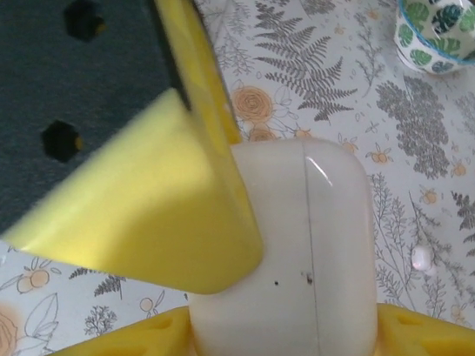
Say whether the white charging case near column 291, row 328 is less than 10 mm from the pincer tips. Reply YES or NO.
NO.
